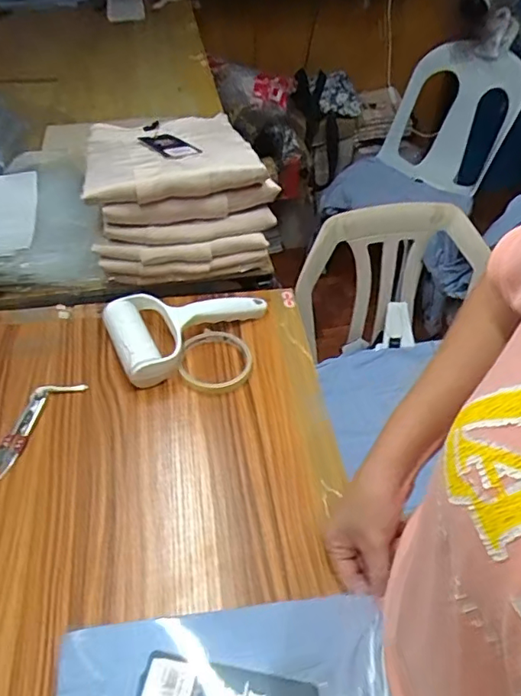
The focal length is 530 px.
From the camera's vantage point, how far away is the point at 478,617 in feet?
0.706

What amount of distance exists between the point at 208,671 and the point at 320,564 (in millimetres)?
136

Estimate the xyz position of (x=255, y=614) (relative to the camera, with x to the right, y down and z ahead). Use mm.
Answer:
(-4, 202, 402)

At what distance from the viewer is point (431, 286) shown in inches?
71.47

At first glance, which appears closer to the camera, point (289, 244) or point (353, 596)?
point (353, 596)

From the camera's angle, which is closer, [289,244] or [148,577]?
[148,577]

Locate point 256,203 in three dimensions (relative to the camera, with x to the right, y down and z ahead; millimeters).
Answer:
(-5, -180, 658)

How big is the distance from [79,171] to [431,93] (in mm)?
1660

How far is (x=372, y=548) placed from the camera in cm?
42.0

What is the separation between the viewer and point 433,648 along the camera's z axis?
0.928 feet

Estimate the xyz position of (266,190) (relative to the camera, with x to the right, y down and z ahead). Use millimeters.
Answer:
(7, -193, 646)

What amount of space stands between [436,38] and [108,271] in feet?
6.385

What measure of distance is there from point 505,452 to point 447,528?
2.03 inches

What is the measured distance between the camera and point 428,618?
0.956 feet

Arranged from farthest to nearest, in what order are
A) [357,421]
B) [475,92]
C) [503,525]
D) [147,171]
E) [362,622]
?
[475,92]
[357,421]
[147,171]
[362,622]
[503,525]

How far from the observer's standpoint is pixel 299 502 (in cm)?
50.0

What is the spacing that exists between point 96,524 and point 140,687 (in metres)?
0.153

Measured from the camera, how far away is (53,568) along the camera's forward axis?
0.451 m

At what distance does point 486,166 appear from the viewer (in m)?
1.796

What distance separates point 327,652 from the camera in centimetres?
38.1

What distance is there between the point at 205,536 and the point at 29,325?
350 mm

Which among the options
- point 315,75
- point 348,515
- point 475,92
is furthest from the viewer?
point 315,75

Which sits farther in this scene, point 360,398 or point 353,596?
point 360,398
